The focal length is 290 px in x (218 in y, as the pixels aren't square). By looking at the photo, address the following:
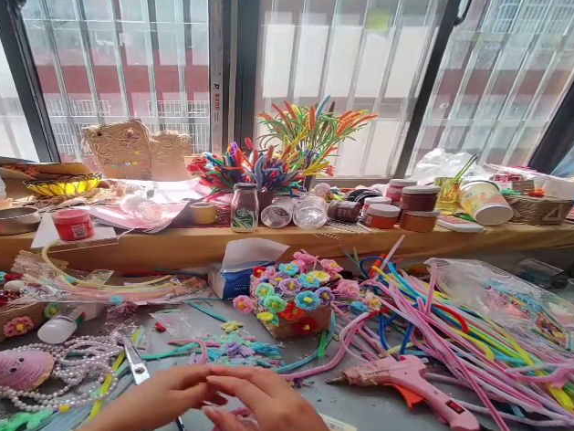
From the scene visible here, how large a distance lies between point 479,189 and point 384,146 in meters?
0.578

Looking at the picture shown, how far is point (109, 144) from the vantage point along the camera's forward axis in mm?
995

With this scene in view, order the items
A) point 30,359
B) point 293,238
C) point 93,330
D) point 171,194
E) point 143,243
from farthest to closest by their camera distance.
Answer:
point 171,194 → point 293,238 → point 143,243 → point 93,330 → point 30,359

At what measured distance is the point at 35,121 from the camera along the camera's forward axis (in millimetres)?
900

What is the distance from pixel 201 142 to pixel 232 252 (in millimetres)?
769

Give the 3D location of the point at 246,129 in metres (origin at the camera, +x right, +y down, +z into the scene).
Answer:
(-0.158, -0.403, 1.081)

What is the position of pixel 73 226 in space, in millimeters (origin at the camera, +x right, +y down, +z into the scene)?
(-360, 21, 425)

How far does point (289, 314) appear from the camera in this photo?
0.414m

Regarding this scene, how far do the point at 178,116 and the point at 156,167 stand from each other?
261mm

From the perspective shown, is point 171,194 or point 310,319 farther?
point 171,194

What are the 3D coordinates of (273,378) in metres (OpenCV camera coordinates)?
(-0.011, 0.185, 0.228)

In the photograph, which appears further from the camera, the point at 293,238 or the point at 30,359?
the point at 293,238

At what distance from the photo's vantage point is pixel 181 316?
442 mm

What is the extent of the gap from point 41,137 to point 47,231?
770mm

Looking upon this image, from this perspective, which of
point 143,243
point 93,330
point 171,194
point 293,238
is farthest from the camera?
point 171,194

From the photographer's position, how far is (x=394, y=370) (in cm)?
36.4

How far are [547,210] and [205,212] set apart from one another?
0.754m

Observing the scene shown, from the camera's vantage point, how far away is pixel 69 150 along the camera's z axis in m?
1.038

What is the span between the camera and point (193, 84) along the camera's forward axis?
1.046 metres

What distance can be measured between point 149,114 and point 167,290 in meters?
0.923

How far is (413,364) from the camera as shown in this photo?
1.236ft

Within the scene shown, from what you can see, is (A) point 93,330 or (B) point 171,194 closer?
(A) point 93,330

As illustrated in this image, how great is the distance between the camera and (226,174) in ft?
2.145
